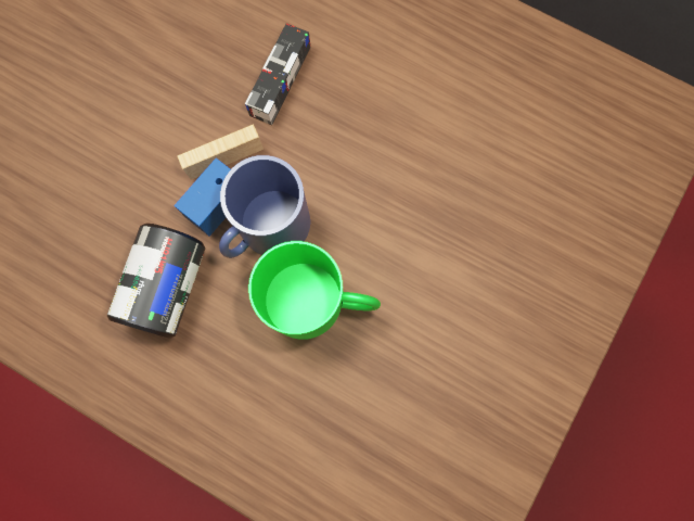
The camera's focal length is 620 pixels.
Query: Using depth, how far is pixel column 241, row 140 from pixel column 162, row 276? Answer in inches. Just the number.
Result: 7.1
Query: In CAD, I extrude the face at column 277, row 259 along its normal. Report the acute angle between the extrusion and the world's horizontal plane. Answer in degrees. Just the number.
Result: 1
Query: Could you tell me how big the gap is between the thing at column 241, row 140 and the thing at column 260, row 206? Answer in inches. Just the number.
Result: 1.9
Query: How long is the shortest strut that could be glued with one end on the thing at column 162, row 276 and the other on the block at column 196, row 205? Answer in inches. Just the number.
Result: 0.6
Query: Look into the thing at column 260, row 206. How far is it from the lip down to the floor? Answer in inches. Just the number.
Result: 4.0
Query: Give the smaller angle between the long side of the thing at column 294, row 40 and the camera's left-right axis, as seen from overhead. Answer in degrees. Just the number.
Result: 66
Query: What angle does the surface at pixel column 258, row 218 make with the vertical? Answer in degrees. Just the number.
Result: 90
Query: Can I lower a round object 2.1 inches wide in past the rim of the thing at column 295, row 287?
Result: yes
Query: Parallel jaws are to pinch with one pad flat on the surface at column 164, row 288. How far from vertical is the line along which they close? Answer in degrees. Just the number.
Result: 33
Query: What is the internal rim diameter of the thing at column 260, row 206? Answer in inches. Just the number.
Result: 3.0
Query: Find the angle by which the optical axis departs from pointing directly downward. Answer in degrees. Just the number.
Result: 12
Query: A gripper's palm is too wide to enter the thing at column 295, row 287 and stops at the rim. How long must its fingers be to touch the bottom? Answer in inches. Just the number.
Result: 3.6
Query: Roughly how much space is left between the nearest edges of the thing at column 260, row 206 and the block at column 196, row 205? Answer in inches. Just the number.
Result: 0.3
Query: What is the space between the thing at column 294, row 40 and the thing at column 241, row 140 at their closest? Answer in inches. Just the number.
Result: 0.8
